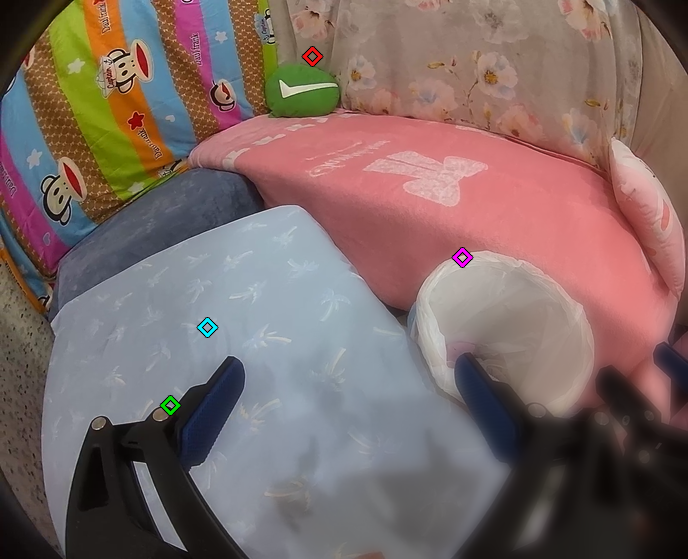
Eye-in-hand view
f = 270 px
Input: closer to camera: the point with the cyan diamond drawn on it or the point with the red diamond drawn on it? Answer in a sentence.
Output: The point with the cyan diamond drawn on it is nearer.
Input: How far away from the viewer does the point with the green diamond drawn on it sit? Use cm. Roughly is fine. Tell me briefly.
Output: Roughly 23cm from the viewpoint.
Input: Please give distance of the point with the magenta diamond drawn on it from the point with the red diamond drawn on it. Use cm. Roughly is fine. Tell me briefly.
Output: About 123cm apart.
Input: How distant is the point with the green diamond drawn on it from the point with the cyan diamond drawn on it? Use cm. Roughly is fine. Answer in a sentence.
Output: It's about 12cm.
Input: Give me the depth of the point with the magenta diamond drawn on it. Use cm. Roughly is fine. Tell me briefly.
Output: Approximately 35cm.
